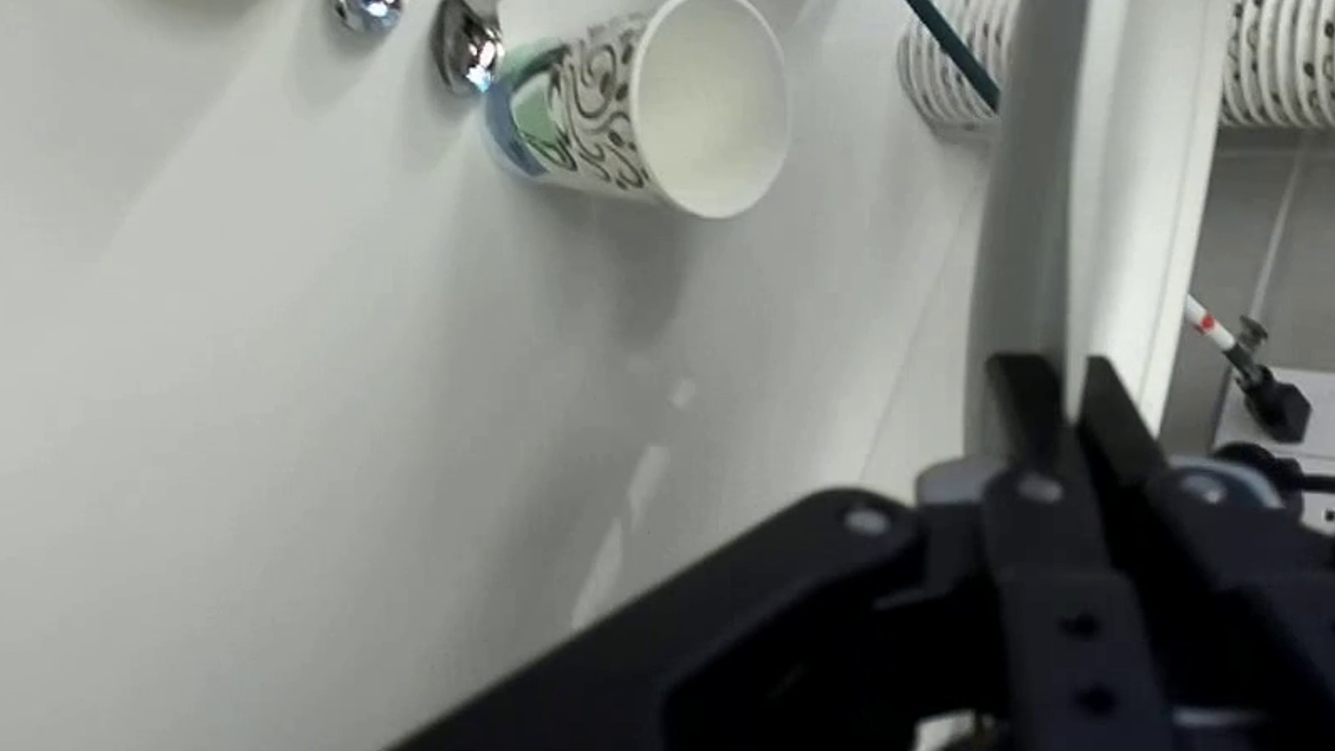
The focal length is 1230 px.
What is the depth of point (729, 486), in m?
0.666
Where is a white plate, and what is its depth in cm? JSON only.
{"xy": [1068, 135], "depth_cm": 16.3}
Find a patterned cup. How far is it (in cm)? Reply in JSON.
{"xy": [635, 115], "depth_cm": 44.2}
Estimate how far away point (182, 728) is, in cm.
44.4
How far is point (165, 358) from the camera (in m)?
0.427
